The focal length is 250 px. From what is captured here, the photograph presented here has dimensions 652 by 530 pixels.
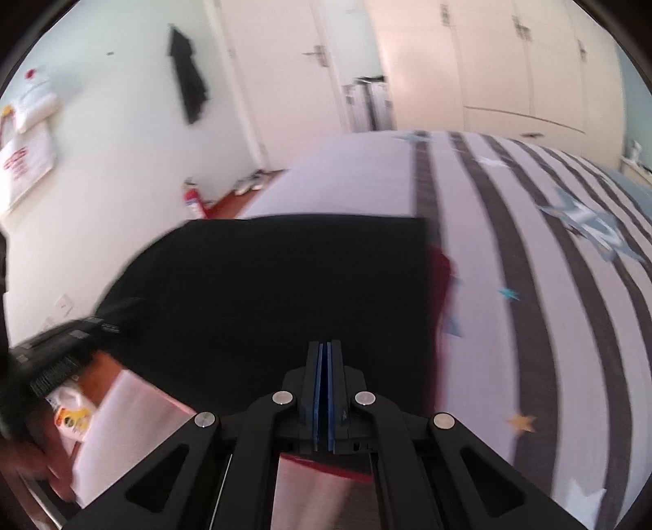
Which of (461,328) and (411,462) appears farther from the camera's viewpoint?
(461,328)

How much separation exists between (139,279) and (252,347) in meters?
0.15

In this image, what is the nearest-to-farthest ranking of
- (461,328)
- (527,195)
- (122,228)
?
(461,328)
(527,195)
(122,228)

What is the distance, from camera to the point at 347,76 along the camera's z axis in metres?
1.30

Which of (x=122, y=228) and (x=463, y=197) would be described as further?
(x=122, y=228)

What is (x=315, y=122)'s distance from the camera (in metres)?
1.63

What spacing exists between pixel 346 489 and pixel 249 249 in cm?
18.3

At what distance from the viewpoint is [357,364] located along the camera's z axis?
121 mm

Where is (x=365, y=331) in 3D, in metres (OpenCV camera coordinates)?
(0.021, 0.026, 0.133)

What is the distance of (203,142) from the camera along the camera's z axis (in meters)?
1.46

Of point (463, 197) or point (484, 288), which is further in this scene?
point (463, 197)

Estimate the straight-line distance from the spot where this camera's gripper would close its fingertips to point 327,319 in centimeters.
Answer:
2.0

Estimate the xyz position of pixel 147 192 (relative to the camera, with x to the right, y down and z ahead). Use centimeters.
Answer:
(-105.1, -53.6, 115.5)

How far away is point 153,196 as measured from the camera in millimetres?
1199

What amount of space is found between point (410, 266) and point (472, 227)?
15.1 cm

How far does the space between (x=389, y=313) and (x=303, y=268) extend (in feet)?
0.22

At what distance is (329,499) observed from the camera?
10.4 centimetres

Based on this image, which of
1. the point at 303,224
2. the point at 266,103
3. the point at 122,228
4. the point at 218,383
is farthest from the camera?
the point at 266,103

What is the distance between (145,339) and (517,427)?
257 mm

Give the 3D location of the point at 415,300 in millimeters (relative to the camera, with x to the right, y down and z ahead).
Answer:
(52, 10, 141)

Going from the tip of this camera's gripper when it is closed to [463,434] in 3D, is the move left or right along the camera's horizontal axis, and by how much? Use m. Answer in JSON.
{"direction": "right", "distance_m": 0.037}

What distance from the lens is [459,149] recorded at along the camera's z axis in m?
0.45

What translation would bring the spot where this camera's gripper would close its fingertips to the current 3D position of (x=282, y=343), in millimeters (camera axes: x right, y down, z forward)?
(-25, -3, 7)

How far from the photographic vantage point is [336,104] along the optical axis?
148.6 centimetres

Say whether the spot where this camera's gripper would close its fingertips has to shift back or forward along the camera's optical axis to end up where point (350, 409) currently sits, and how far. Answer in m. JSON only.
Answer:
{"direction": "back", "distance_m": 0.058}

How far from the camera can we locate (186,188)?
1378 mm
